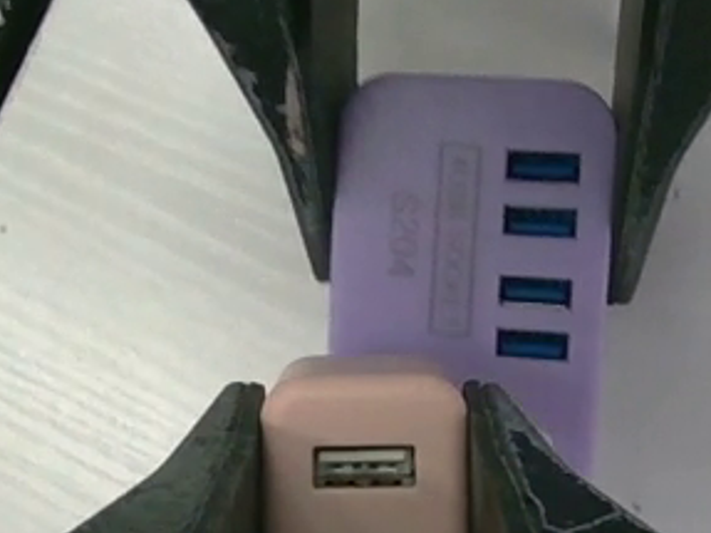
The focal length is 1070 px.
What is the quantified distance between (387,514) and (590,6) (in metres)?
0.154

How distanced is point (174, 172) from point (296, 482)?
135mm

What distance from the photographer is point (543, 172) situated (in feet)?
0.602

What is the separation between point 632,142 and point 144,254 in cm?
12.4

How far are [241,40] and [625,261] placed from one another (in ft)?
0.256

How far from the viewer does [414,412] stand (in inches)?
5.04

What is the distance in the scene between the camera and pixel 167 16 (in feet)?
0.832

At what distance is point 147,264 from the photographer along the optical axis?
250 mm

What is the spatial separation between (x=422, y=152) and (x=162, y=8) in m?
0.098

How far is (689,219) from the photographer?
239 millimetres

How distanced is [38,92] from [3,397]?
0.072 meters

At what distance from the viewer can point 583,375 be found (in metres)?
0.187

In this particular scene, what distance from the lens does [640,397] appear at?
237mm

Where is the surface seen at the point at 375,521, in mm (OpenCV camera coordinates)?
(2, 31, 130)

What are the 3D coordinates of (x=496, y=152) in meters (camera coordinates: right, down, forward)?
(0.024, -0.019, 0.184)

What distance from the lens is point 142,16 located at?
254mm

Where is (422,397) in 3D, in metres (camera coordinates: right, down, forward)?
(0.008, 0.016, 0.128)

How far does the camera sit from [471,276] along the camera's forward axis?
0.612 feet
